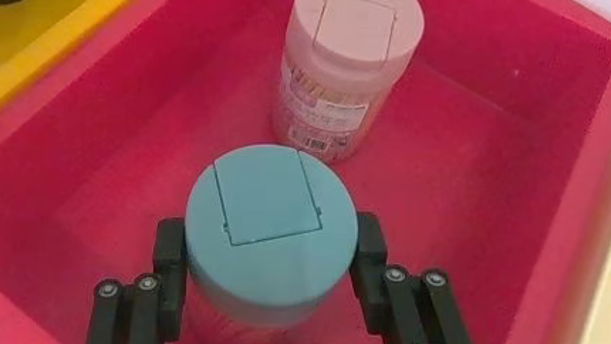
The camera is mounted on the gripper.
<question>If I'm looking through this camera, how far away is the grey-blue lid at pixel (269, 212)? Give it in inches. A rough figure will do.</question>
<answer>~6 inches</answer>
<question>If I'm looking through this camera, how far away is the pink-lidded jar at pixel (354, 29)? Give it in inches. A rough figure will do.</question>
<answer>~8 inches</answer>
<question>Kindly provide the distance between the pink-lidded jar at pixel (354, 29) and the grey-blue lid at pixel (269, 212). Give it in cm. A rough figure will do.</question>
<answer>~8 centimeters</answer>
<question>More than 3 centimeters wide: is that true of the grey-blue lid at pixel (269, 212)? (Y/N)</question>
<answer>Y</answer>
